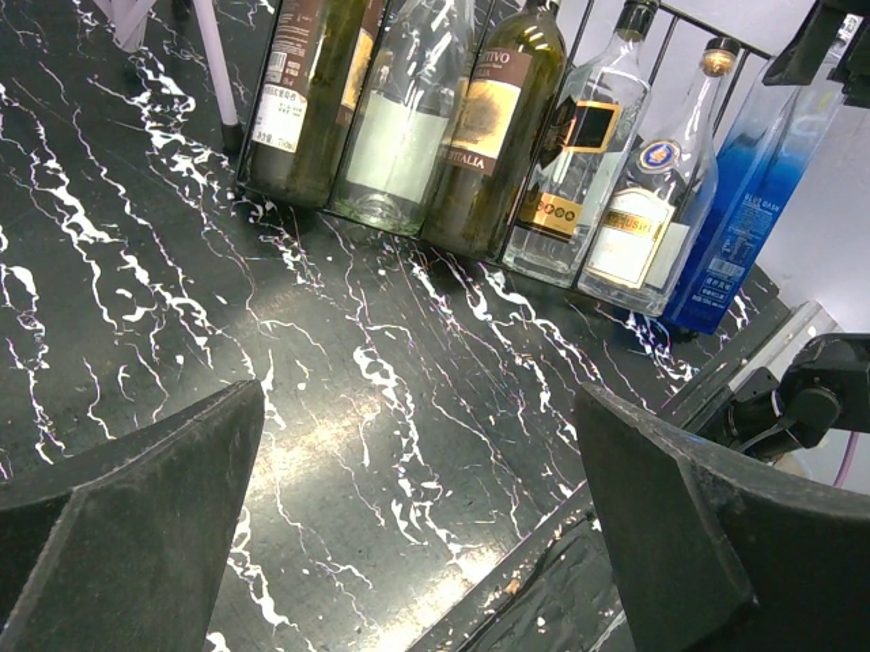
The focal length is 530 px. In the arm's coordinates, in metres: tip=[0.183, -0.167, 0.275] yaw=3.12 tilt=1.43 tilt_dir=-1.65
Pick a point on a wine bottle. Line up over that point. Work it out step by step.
Wine bottle: at (521, 61)
Going straight down, the gripper lands at: (281, 542)
Offset right in the picture ≈ 0.118 m
Offset up in the picture ≈ 0.350 m
Picture right, in the arm's axes = (cos(yaw), sin(yaw)) = (cos(3.12), sin(3.12)) = (-1.000, 0.022)
Picture up, in the arm's axes = (-sin(yaw), cos(yaw)) = (-0.022, -1.000)
Move = offset right × picture right + offset up × picture up = 0.118 × (-1.000, 0.022) + 0.350 × (-0.022, -1.000) = (-0.126, -0.347) m
Target = tip + move = (0.183, -0.167) + (-0.126, -0.347) = (0.057, -0.514) m
Length of the move = √((-0.126)² + (-0.347)²) = 0.369 m
Lined up before moving (within 0.02 m)? 0.369 ≥ 0.02, so no
